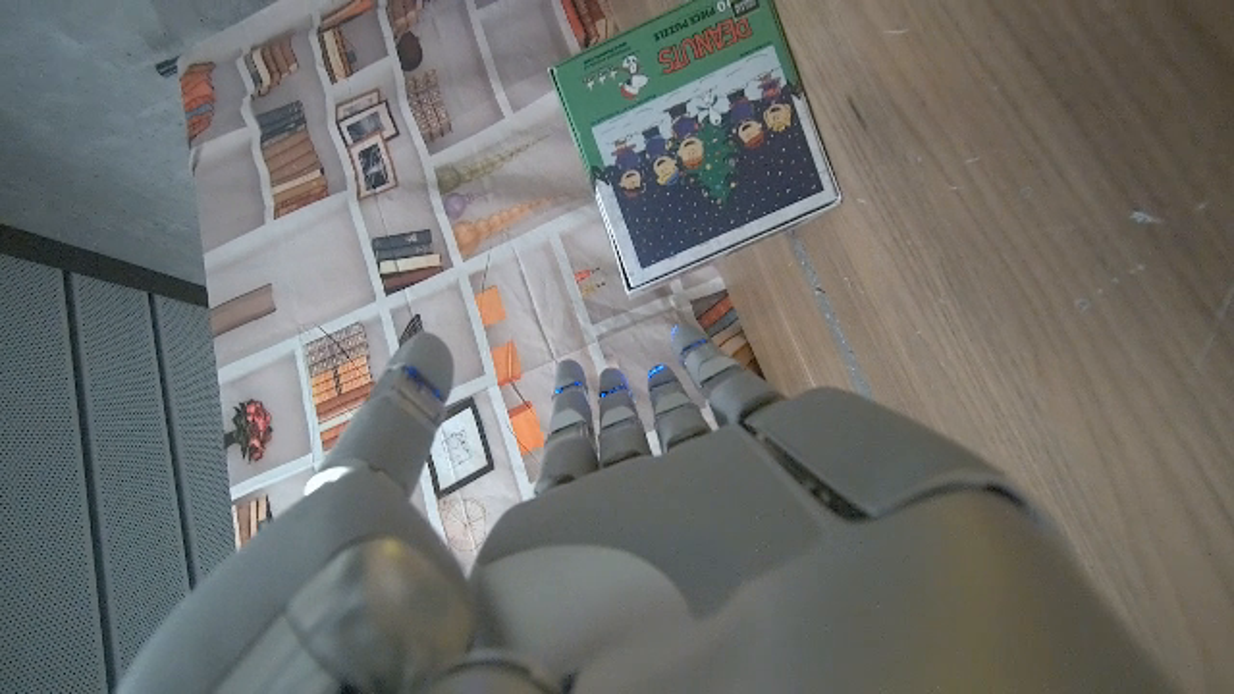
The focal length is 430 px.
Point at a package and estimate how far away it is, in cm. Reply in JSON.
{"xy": [683, 99], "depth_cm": 28.9}
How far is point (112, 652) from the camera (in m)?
1.004
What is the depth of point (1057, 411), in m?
0.191
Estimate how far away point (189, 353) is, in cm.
135.5
